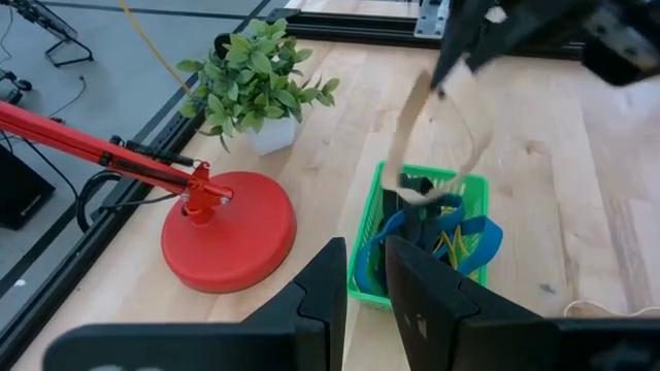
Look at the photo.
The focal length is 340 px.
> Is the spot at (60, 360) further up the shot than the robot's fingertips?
no
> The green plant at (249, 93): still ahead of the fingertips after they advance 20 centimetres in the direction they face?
yes
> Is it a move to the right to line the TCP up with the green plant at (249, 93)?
no
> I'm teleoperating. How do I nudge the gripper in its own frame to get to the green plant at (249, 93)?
10.2 centimetres left / 3.0 centimetres up / 27.8 centimetres forward
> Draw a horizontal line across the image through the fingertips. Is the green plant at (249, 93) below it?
no
